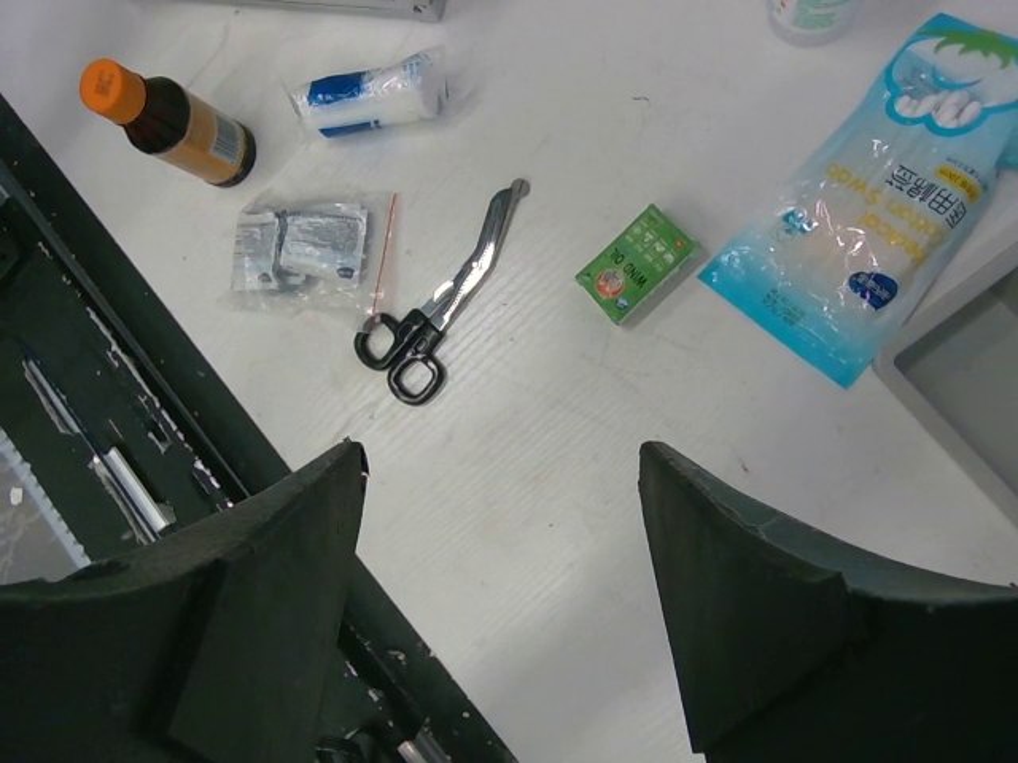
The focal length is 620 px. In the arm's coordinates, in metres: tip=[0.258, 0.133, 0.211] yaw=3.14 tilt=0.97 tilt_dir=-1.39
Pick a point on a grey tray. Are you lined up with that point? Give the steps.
Grey tray: at (948, 366)
Spot straight below the gripper: (596, 433)
Gap right in the picture ≈ 0.172 m
Gap up in the picture ≈ 0.032 m
Picture right, in the arm's axes = (cos(yaw), sin(yaw)) = (cos(3.14), sin(3.14)) = (-1.000, 0.002)
Picture up, in the arm's axes = (-sin(yaw), cos(yaw)) = (-0.002, -1.000)
Move = gap right × picture right + gap up × picture up = 0.172 × (-1.000, 0.002) + 0.032 × (-0.002, -1.000) = (-0.172, -0.032) m
New position = tip + move = (0.258, 0.133) + (-0.172, -0.032) = (0.086, 0.101) m
Distance to move = √((-0.172)² + (-0.032)²) = 0.175 m
Lined up (within 0.02 m)? 0.175 ≥ 0.02, so no
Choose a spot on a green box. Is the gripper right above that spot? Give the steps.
Green box: at (652, 247)
Spot straight below the gripper: (596, 433)
Gap right in the picture ≈ 0.033 m
Gap up in the picture ≈ 0.096 m
Picture right, in the arm's axes = (cos(yaw), sin(yaw)) = (cos(3.14), sin(3.14)) = (-1.000, 0.002)
Picture up, in the arm's axes = (-sin(yaw), cos(yaw)) = (-0.002, -1.000)
Move = gap right × picture right + gap up × picture up = 0.033 × (-1.000, 0.002) + 0.096 × (-0.002, -1.000) = (-0.033, -0.096) m
New position = tip + move = (0.258, 0.133) + (-0.033, -0.096) = (0.225, 0.037) m
Distance to move = √((-0.033)² + (-0.096)²) = 0.102 m
Lined up (within 0.02 m)? 0.102 ≥ 0.02, so no
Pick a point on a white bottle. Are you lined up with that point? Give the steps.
White bottle: at (804, 23)
Spot straight below the gripper: (596, 433)
Gap right in the picture ≈ 0.109 m
Gap up in the picture ≈ 0.204 m
Picture right, in the arm's axes = (cos(yaw), sin(yaw)) = (cos(3.14), sin(3.14)) = (-1.000, 0.002)
Picture up, in the arm's axes = (-sin(yaw), cos(yaw)) = (-0.002, -1.000)
Move = gap right × picture right + gap up × picture up = 0.109 × (-1.000, 0.002) + 0.204 × (-0.002, -1.000) = (-0.109, -0.204) m
New position = tip + move = (0.258, 0.133) + (-0.109, -0.204) = (0.149, -0.071) m
Distance to move = √((-0.109)² + (-0.204)²) = 0.231 m
Lined up (within 0.02 m)? 0.231 ≥ 0.02, so no
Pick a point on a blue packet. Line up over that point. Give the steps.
Blue packet: at (835, 263)
Spot straight below the gripper: (596, 433)
Gap right in the picture ≈ 0.122 m
Gap up in the picture ≈ 0.084 m
Picture right, in the arm's axes = (cos(yaw), sin(yaw)) = (cos(3.14), sin(3.14)) = (-1.000, 0.002)
Picture up, in the arm's axes = (-sin(yaw), cos(yaw)) = (-0.002, -1.000)
Move = gap right × picture right + gap up × picture up = 0.122 × (-1.000, 0.002) + 0.084 × (-0.002, -1.000) = (-0.122, -0.084) m
New position = tip + move = (0.258, 0.133) + (-0.122, -0.084) = (0.136, 0.049) m
Distance to move = √((-0.122)² + (-0.084)²) = 0.148 m
Lined up before moving (within 0.02 m)? 0.148 ≥ 0.02, so no
